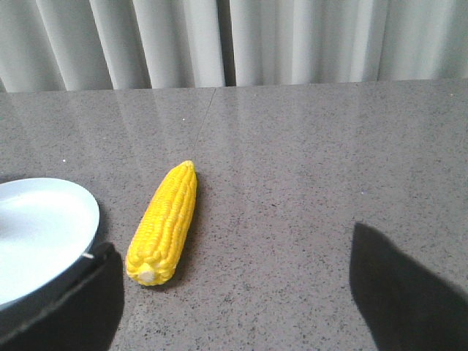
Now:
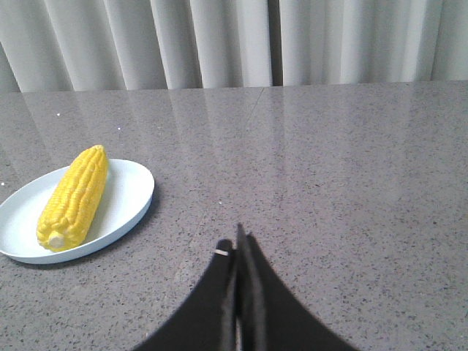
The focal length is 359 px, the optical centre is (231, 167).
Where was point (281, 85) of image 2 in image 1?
[234, 85]
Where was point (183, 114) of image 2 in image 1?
[132, 121]
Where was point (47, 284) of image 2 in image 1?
out of view
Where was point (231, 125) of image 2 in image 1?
[183, 134]
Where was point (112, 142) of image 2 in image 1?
[52, 158]
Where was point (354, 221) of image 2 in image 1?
[310, 247]
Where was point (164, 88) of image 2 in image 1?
[109, 88]
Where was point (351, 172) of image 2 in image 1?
[306, 188]
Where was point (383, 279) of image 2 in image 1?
[340, 313]
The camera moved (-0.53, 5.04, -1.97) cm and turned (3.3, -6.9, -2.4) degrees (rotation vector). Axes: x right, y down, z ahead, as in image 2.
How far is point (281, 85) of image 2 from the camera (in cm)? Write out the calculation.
In image 1: (234, 85)
Lens distortion: small
Corrected for the turn = (234, 85) rotated by (-3.3, 6.9, 2.4) degrees = (280, 107)
Disparity in y = 107 - 85 = 22 px
Pixels from centre = 107 - 167 = -60 px
Depth = (focal length * move down - pixels from centre * move ahead) / disparity = (359 * 5.04 - (-60) * (-1.97)) / 22 = (1809.36 - 118.2) / 22 = 1691.16 / 22 = 76.9 cm
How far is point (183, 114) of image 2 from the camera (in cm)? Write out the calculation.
In image 1: (132, 121)
Lens distortion: small
Corrected for the turn = (132, 121) rotated by (-3.3, 6.9, 2.4) degrees = (179, 140)
Disparity in y = 140 - 114 = 26 px
Pixels from centre = 140 - 167 = -27 px
Depth = (focal length * move down - pixels from centre * move ahead) / disparity = (359 * 5.04 - (-27) * (-1.97)) / 26 = (1809.36 - 53.19) / 26 = 1756.17 / 26 = 67.5 cm
